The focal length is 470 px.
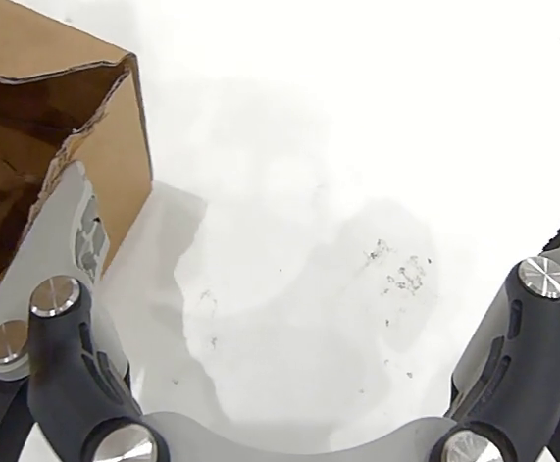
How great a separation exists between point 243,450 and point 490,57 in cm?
22.6

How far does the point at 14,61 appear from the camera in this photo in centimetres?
11.2

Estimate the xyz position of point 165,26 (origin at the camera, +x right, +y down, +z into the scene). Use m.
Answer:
(-0.061, -0.098, 0.227)

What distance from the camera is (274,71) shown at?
22.0 cm

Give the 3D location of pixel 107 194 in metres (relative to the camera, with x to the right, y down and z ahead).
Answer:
(-0.055, -0.010, 0.149)

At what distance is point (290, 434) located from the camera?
17.0cm

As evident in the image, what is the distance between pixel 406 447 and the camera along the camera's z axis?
65 mm

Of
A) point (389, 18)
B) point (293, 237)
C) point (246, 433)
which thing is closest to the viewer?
point (246, 433)

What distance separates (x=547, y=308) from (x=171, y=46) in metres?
0.204

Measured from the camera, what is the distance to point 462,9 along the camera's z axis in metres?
0.238

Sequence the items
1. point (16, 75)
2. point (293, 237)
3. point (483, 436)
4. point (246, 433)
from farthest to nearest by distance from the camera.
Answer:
point (293, 237)
point (246, 433)
point (16, 75)
point (483, 436)

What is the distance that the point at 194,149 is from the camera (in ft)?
0.670

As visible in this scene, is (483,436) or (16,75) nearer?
(483,436)

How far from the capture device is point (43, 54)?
0.377 ft

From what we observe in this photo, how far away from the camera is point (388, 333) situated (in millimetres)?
181

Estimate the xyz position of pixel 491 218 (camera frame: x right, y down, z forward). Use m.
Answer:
(0.087, -0.003, 0.197)

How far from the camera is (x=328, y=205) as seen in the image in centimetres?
19.7

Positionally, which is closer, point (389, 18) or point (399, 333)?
point (399, 333)

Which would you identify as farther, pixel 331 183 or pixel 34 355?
pixel 331 183

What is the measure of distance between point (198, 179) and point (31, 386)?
0.128m

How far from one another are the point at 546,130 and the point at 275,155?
132mm

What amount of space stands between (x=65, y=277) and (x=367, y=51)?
0.597ft
